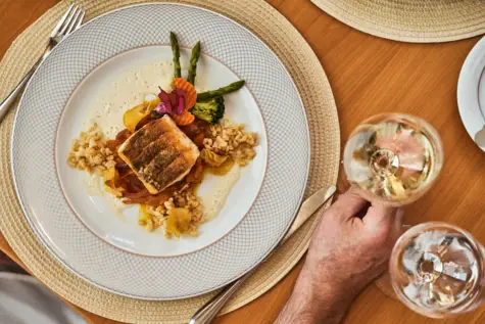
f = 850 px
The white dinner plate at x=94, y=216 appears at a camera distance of 83.5cm.
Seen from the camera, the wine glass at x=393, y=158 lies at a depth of 76.8cm.
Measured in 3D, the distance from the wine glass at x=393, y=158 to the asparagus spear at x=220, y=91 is 18.1cm.
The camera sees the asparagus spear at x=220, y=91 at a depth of 82.9cm.
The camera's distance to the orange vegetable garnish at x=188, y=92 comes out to 83.1cm.
